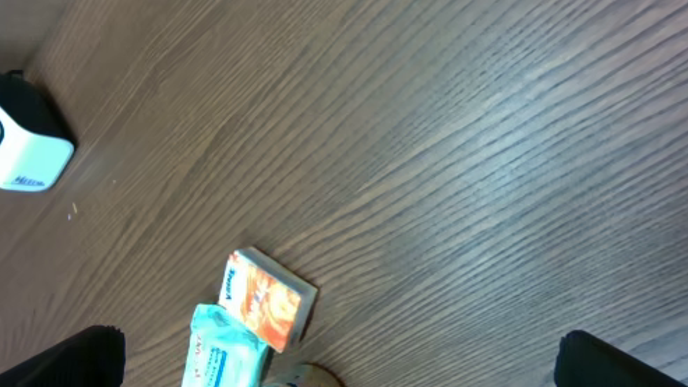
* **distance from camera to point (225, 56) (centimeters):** 39.9
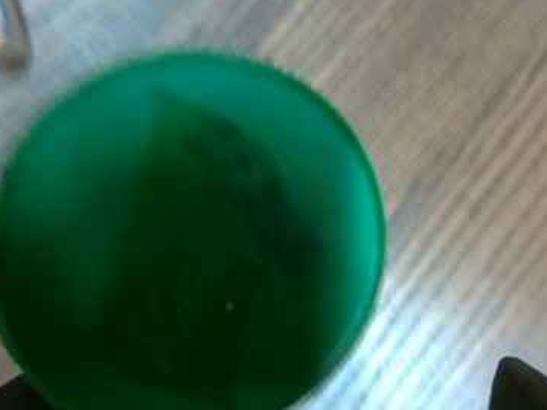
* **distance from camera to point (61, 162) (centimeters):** 7.7
